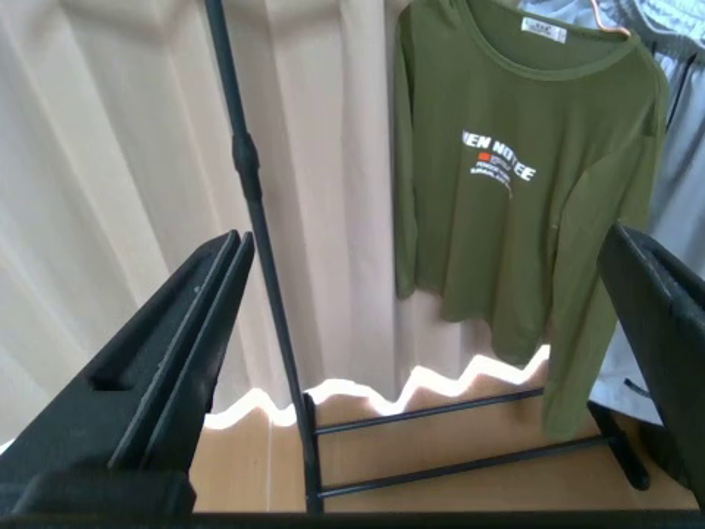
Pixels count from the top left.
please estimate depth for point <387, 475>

Around 1.156 metres

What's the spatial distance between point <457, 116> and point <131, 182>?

Around 0.542 metres

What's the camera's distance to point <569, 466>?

Around 1.123 metres

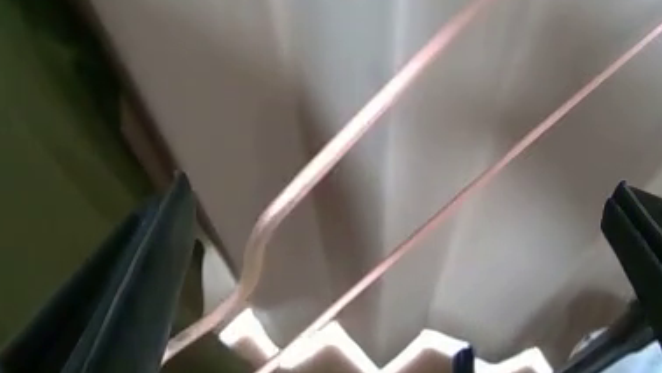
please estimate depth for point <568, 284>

Around 0.750 metres

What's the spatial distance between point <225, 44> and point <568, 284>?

Around 0.557 metres

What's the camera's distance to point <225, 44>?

Around 0.463 metres

